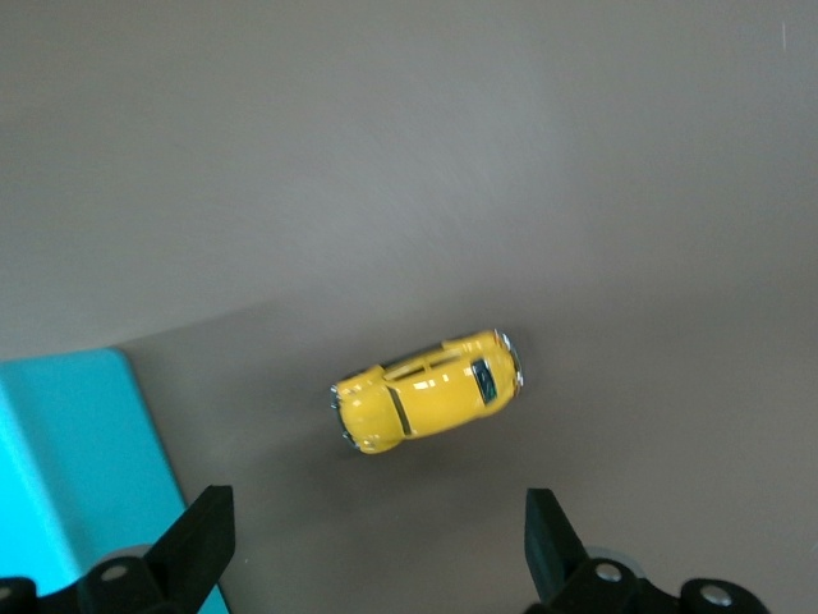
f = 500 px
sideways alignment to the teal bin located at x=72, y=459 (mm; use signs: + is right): -151
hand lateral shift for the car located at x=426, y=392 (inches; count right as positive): 0.7
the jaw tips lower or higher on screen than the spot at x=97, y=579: higher
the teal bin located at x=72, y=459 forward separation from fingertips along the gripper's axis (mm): 66
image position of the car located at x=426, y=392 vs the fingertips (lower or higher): higher
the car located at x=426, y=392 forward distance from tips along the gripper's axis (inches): 4.0
